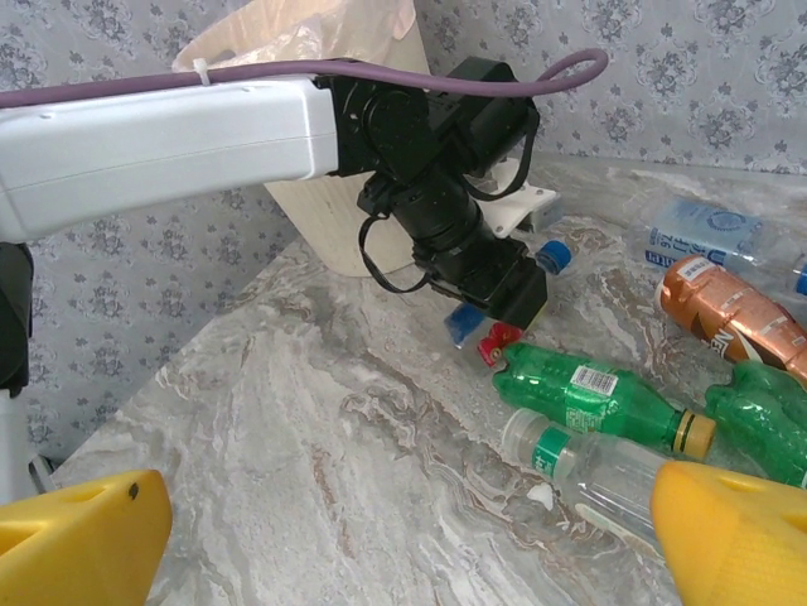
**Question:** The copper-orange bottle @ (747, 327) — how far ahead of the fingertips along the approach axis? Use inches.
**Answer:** 10 inches

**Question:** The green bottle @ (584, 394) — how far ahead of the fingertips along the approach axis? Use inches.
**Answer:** 9 inches

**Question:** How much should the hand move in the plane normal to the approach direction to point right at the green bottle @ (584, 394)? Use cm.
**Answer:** 13 centimeters to the right, 14 centimeters down

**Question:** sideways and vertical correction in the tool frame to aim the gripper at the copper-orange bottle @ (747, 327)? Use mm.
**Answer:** 253 millimeters to the right, 98 millimeters down

